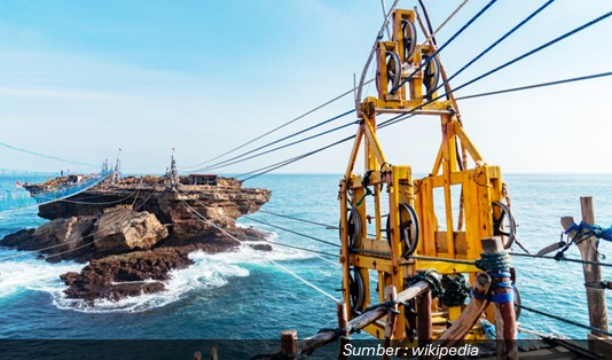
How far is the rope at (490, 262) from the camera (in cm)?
368.0
